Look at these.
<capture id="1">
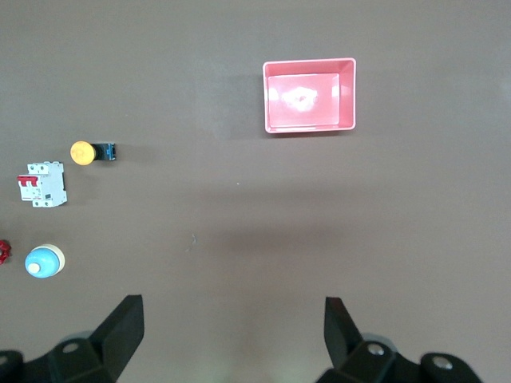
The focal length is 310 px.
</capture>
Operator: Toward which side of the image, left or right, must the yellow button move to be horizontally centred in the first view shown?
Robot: Right
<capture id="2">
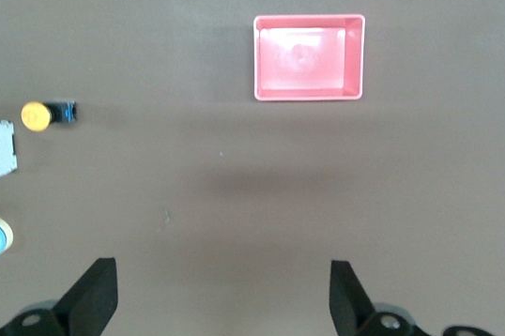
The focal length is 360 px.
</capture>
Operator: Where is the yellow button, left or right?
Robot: Left
